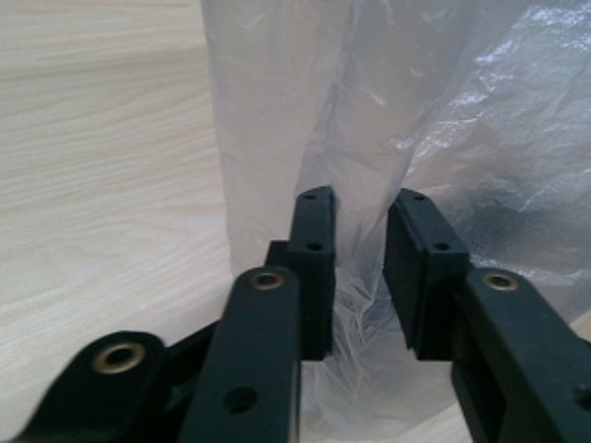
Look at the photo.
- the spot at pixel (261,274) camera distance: 3.0 inches
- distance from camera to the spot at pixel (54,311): 8.5 inches
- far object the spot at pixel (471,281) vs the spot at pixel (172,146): the spot at pixel (172,146)
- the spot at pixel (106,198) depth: 10.2 inches
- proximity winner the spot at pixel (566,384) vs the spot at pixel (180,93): the spot at pixel (566,384)
